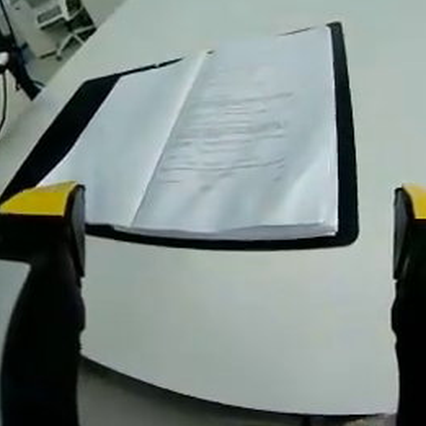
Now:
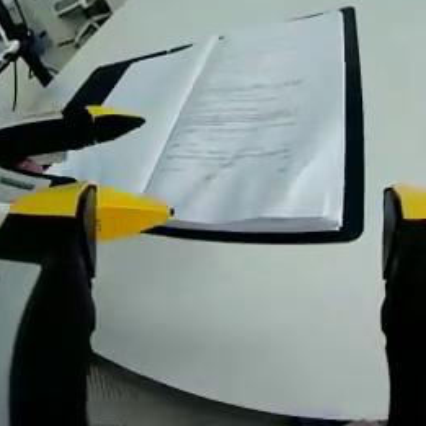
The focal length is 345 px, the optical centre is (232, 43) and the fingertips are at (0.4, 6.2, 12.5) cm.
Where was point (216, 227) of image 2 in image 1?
[215, 236]
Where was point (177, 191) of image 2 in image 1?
[174, 202]
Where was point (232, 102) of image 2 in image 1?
[226, 114]
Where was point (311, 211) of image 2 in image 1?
[308, 218]
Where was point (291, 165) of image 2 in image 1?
[286, 175]
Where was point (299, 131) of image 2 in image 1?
[292, 142]
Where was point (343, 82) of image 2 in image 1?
[333, 94]
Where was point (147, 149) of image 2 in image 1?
[141, 162]
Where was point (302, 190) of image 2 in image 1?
[298, 198]
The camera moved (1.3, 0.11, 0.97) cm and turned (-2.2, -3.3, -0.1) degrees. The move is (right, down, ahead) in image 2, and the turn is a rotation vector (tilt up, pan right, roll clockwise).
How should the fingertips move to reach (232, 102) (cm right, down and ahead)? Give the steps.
In image 1: (226, 114)
Lens distortion: too large to triangulate
Estimated depth ~ 36.7 cm
Right of the camera = (x - centre x) * depth / focal length = (232 - 232) * 36.7 / 345 = 0.0 cm
Down from the camera = (y - centre y) * depth / focal length = (102 - 43) * 36.7 / 345 = 6.3 cm
From the fingertips = (right, down, depth) - fingertips = (0.0, 6.3, 36.7) - (0.4, 6.2, 12.5) = (-0.4, 0.1, 24.2) cm
Between the fingers? no
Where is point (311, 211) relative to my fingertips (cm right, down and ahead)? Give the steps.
In image 1: (308, 218)
Lens distortion: large, but it mostly cancels out here
Without the rotation = (308, 218) rotated by (2.2, 3.3, 0.1) degrees = (327, 204)
Shift in x = 327 - 311 = 16 px
Pixels from centre = 327 - 232 = 95 px
Depth = (focal length * move right - pixels from centre * move ahead) / shift = (345 * 1.3 - 95 * 0.97) / 16 = (448.5 - 92.15) / 16 = 356.35 / 16 = 22.3 cm
Right of the camera ~ 5.6 cm
Down from the camera ~ 12.1 cm
From the fingertips = (right, down, depth) - fingertips = (5.6, 12.1, 22.3) - (0.4, 6.2, 12.5) = (5.2, 5.9, 9.8) cm
Between the fingers? no
